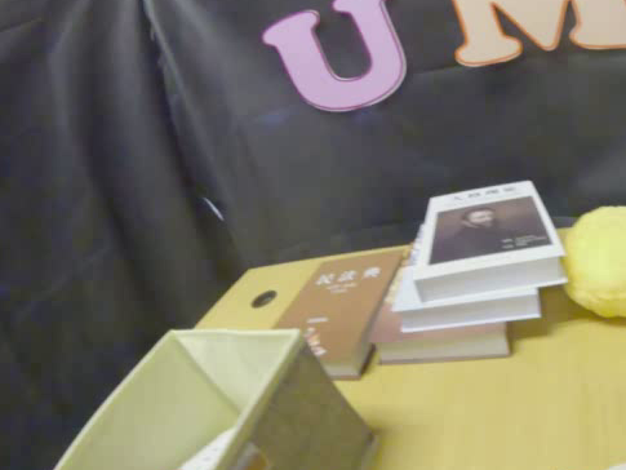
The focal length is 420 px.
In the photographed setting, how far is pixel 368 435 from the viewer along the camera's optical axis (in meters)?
0.374

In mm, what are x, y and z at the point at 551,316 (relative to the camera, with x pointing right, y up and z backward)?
(280, -105, -434)

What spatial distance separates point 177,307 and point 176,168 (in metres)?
0.388

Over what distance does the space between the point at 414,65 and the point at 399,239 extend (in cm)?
45.0

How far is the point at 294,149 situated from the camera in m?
0.974

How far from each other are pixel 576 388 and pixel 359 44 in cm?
80.5

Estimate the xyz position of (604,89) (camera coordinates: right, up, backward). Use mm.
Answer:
(463, 330, -579)

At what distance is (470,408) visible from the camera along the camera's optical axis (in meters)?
0.367

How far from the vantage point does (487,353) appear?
1.386ft

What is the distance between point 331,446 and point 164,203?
0.842m

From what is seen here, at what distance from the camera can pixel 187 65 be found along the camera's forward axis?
38.55 inches

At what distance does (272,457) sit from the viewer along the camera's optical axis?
10.40 inches

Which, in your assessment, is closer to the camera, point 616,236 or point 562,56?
point 616,236

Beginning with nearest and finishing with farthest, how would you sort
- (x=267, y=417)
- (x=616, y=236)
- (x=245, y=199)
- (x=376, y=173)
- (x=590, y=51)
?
(x=267, y=417), (x=616, y=236), (x=590, y=51), (x=376, y=173), (x=245, y=199)

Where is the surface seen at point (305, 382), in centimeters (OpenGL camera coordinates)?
(-1.1, -13.1, -31.7)

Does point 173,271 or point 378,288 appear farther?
point 173,271

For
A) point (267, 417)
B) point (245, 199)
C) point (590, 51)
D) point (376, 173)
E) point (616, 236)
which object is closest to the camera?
point (267, 417)

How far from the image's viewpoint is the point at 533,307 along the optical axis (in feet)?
1.313

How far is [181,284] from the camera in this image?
1030mm

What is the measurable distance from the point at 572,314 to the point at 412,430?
25.0 centimetres

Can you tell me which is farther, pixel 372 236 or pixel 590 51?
pixel 372 236

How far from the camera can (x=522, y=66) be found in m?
0.649

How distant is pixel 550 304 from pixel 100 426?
54.0cm
